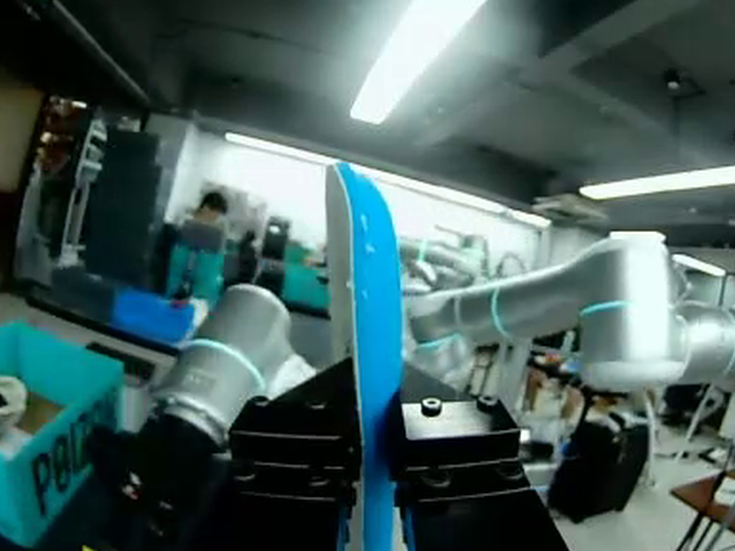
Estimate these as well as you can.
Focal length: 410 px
farther-by the surface at [471, 129] vs the surface at [221, 8]: 1.21 m
range the surface at [221, 8] to the surface at [360, 31]: 1.23 m
the surface at [638, 163] distance from the surface at [429, 169]: 2.37 m
the surface at [196, 94] camera distance: 4.12 m
the surface at [341, 35] range from camera: 2.81 m
